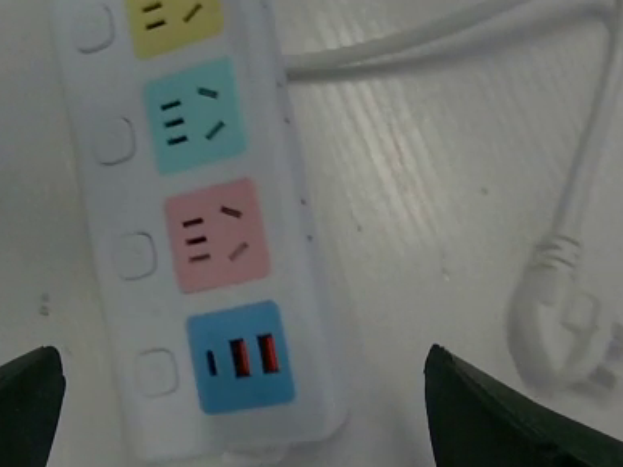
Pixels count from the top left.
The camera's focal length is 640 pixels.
I want the one farther from the camera, the white power strip seen at x=203, y=174 or the spot at pixel x=2, y=433.

The white power strip seen at x=203, y=174

How far would I have to move to get from the white power strip seen at x=203, y=174 to the white plug seen at x=564, y=337 in a straight line in cm?

13.4 centimeters

between the white plug seen at x=564, y=337 and the spot at pixel x=4, y=61 which is further from camera

The spot at pixel x=4, y=61

Depth estimate for the spot at pixel x=488, y=131, please. (Unit: cm)

24.6 centimeters

